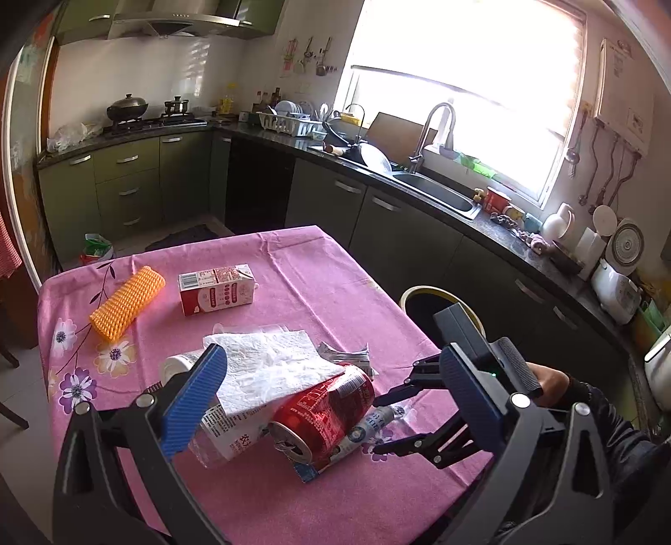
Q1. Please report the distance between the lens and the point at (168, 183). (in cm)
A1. 143.1

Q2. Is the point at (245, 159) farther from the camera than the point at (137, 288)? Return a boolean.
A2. true

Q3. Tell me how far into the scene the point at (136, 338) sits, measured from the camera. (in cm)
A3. 27.6

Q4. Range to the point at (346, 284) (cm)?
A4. 48.7

